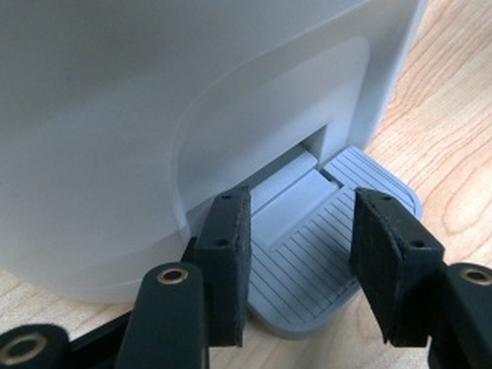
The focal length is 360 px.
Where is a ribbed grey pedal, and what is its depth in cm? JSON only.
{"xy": [303, 278], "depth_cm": 9.8}
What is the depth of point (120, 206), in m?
0.068
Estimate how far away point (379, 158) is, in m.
0.148
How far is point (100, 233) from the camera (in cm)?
7.1
